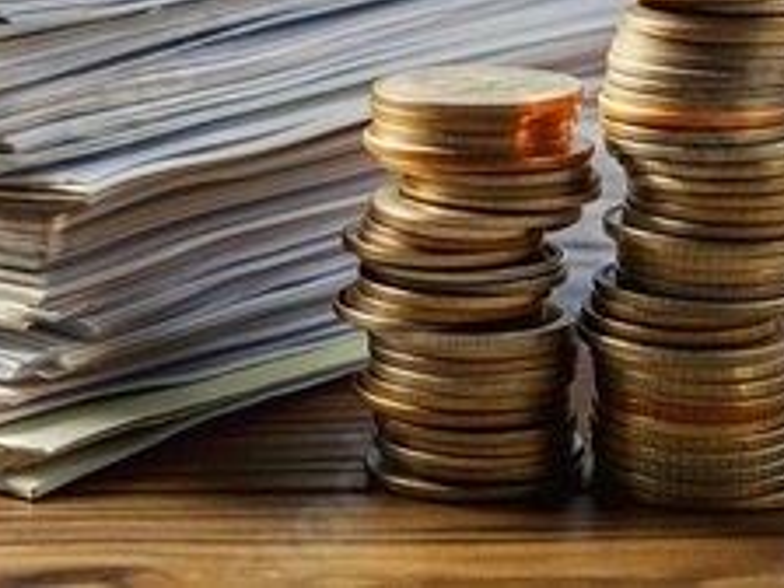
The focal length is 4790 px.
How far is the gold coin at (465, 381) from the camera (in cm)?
55.1
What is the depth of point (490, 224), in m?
0.543
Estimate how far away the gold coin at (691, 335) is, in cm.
54.9
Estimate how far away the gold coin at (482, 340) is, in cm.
54.8
